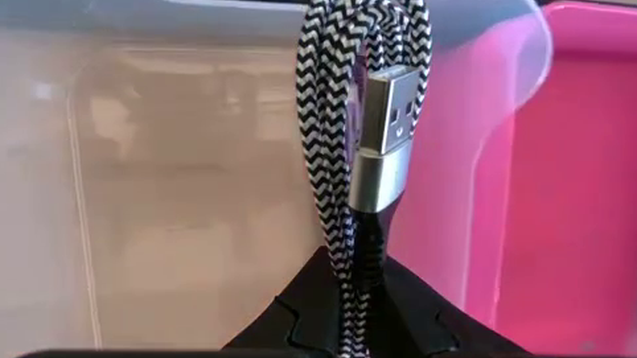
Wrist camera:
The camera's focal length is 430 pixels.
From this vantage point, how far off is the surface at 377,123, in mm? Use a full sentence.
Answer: The surface at 377,123 lies at roughly 76mm from the camera.
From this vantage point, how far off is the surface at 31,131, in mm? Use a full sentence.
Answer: The surface at 31,131 lies at roughly 140mm from the camera.
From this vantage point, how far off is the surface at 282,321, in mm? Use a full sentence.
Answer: The surface at 282,321 lies at roughly 66mm from the camera.
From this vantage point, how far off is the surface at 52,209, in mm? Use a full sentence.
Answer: The surface at 52,209 lies at roughly 146mm from the camera.
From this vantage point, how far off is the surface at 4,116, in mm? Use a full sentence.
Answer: The surface at 4,116 lies at roughly 136mm from the camera.
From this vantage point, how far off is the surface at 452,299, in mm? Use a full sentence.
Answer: The surface at 452,299 lies at roughly 213mm from the camera.
